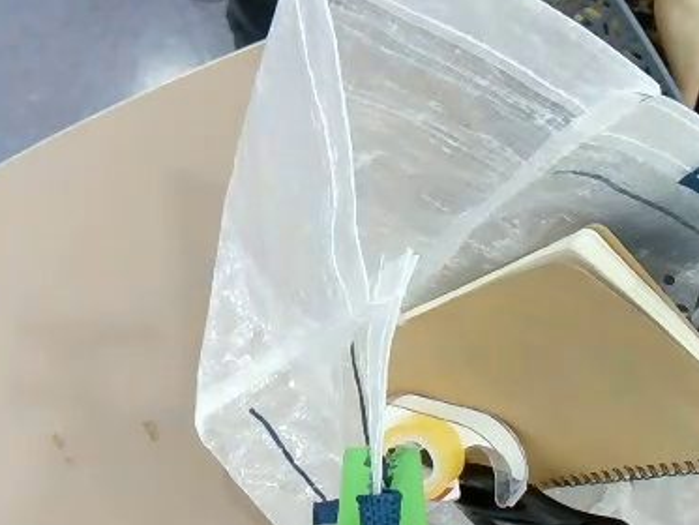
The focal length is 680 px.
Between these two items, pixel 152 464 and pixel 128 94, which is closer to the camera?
pixel 152 464

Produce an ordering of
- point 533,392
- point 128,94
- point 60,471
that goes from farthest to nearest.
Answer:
point 128,94
point 60,471
point 533,392

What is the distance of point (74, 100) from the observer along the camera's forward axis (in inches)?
50.41

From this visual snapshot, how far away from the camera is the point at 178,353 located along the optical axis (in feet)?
1.280

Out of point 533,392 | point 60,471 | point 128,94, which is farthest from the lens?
point 128,94

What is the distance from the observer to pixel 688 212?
191 millimetres

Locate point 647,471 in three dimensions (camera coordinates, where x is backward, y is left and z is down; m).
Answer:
(-0.264, -0.128, 0.090)

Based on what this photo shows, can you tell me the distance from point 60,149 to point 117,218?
60 mm

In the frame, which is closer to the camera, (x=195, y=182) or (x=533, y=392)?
(x=533, y=392)

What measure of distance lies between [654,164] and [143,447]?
1.052 feet

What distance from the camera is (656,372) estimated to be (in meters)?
0.212

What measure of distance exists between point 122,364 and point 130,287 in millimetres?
46

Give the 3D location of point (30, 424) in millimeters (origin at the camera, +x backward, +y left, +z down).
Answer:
(-371, 193, 95)

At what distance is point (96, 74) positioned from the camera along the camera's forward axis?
4.241 ft

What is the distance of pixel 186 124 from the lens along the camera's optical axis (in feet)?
1.344

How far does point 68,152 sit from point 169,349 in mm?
139

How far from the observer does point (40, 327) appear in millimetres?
381

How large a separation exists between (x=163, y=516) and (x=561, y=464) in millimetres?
231

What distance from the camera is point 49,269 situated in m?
0.386

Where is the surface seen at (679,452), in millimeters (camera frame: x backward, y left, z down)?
(-241, -131, 75)

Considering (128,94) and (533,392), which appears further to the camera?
(128,94)

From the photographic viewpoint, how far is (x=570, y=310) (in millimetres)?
211

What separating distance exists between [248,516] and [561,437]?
0.650 feet
